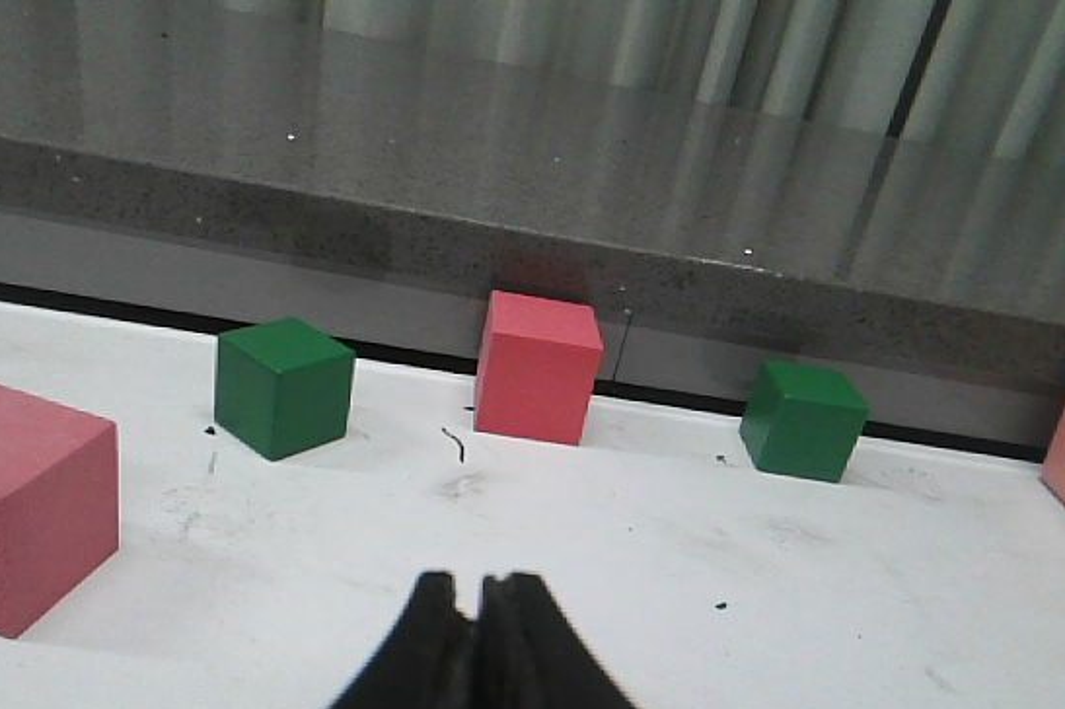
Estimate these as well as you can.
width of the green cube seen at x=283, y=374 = 6.3 cm
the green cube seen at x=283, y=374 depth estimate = 43.7 cm
